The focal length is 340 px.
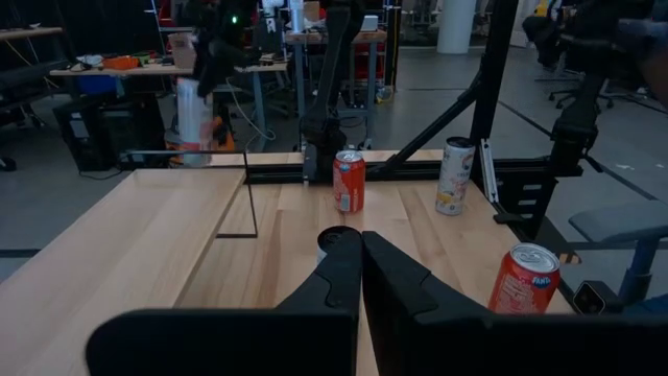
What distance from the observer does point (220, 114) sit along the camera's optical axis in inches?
96.84

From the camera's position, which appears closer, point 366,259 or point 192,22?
point 366,259

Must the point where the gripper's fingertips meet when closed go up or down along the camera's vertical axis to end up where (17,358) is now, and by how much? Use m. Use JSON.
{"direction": "down", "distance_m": 0.120}

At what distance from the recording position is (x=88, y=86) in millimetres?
3039

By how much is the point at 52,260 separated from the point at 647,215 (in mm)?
1140

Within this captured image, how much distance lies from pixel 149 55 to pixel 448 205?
322.4cm

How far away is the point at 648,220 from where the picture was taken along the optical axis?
30.59 inches

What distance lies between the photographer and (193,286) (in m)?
0.546

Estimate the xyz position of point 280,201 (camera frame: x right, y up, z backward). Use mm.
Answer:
(-128, -22, -773)

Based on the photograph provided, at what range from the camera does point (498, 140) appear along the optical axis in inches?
127.03

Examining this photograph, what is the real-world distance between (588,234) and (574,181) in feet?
7.385

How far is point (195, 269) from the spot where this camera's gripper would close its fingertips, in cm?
32.6

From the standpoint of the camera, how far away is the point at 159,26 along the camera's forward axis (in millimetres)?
3399

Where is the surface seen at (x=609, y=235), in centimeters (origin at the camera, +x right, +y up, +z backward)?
(60.1, -9.7, -73.7)

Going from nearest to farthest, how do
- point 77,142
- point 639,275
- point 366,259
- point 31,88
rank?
point 366,259, point 639,275, point 77,142, point 31,88

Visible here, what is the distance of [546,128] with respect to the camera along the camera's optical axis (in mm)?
3463

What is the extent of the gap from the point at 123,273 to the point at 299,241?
32.0 centimetres

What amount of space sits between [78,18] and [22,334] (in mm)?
4518

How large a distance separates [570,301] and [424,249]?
233 mm

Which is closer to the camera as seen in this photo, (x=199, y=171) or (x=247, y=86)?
(x=199, y=171)

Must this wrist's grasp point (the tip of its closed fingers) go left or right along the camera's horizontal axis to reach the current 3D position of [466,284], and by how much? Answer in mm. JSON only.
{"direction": "right", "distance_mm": 201}

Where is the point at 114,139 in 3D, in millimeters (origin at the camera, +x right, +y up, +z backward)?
(-1858, 437, -2805)

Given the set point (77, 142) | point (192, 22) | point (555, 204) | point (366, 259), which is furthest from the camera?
point (77, 142)

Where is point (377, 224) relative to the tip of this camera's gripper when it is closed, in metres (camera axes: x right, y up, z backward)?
(0.074, -0.047, -0.583)

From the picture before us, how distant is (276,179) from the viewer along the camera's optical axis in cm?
84.4

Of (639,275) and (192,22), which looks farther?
(639,275)

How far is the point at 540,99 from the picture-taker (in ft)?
14.410
